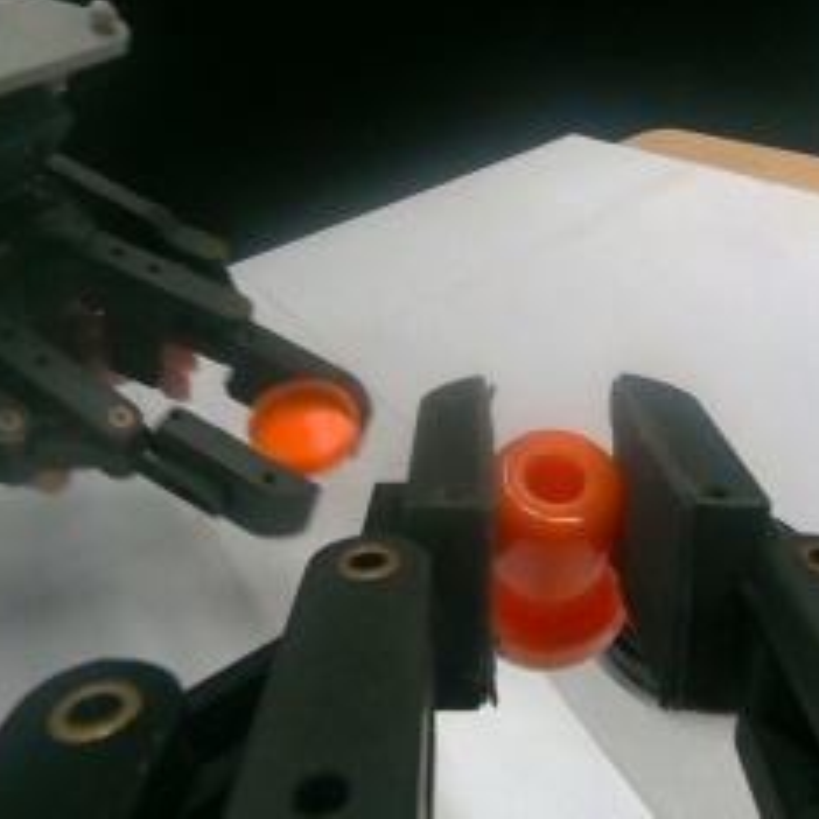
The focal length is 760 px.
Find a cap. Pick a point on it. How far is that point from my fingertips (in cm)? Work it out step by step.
Where the fingertips would meet: pixel (545, 442), depth ≈ 11.2 cm
Cap: pixel (302, 428), depth ≈ 18.7 cm
Forward = object depth - fingertip depth = 18.7 - 11.2 = 7.5 cm
Right of the fingertips ≈ -5.4 cm
Down from the fingertips ≈ 0.1 cm
Straight-line distance = √(forward² + right² + down²) = √(7.5² + (-5.4)² + 0.1²) = 9.2 cm
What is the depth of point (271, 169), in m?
0.756
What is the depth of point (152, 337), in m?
0.222
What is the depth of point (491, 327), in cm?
39.1
